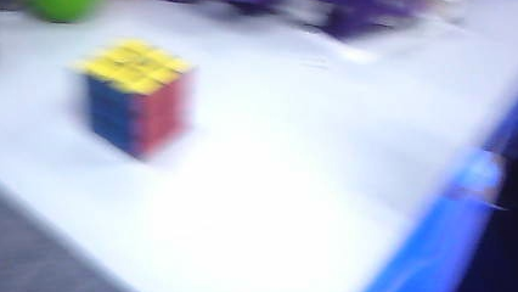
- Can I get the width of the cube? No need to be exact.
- The cube: about 69 millimeters.
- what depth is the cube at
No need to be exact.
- Close to 368 millimeters.
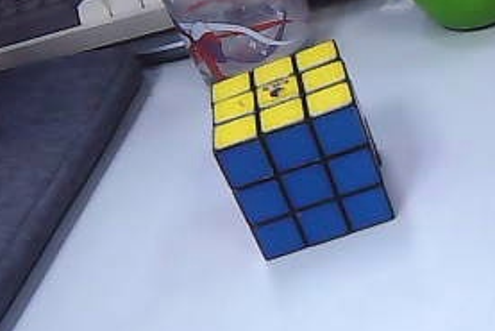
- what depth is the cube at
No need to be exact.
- Close to 307 millimeters.
